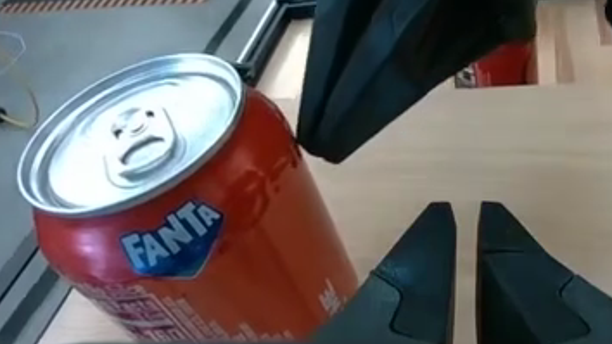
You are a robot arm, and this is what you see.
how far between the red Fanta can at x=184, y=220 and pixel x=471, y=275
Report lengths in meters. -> 0.067 metres
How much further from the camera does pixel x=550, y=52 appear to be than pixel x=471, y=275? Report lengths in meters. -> 0.424 metres
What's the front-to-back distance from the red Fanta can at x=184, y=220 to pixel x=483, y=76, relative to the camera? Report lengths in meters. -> 0.254 metres
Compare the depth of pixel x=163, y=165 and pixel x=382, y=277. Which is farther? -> Pixel x=163, y=165
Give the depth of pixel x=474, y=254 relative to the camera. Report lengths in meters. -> 0.085 metres
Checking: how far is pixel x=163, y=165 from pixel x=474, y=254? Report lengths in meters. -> 0.073 metres
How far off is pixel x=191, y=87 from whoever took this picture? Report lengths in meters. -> 0.146 metres
